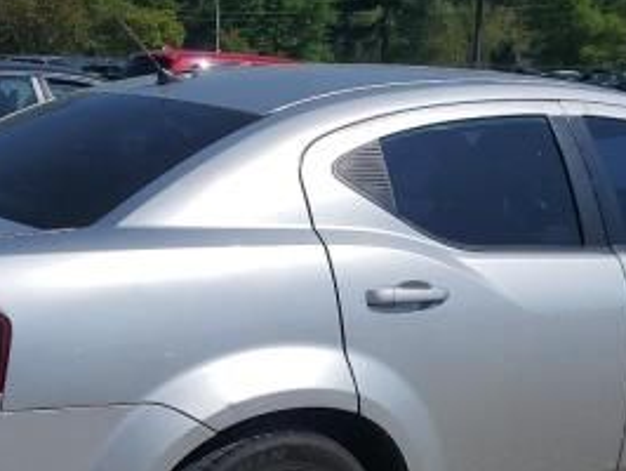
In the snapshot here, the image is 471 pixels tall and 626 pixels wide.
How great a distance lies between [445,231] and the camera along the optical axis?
347 centimetres

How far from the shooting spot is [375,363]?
126 inches

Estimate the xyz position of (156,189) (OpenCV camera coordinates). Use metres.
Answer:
(-0.37, -0.11, 3.13)

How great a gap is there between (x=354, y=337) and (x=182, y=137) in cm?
70

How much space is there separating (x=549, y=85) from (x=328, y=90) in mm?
737

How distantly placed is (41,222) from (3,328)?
47 cm

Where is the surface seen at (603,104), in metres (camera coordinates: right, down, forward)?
(0.87, -0.39, 4.00)

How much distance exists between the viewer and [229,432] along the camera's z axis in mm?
2980

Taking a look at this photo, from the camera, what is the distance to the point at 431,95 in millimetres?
3656

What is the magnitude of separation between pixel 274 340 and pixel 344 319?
0.22m

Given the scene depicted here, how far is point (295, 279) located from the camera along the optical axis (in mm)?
3090

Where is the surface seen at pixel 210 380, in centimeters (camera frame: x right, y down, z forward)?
(-23, 32, 290)

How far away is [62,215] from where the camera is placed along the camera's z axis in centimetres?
312

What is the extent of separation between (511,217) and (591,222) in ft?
0.99

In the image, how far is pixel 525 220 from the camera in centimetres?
368

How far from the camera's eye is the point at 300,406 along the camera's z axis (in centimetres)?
302

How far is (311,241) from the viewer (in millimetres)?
3179

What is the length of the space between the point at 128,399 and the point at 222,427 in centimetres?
23
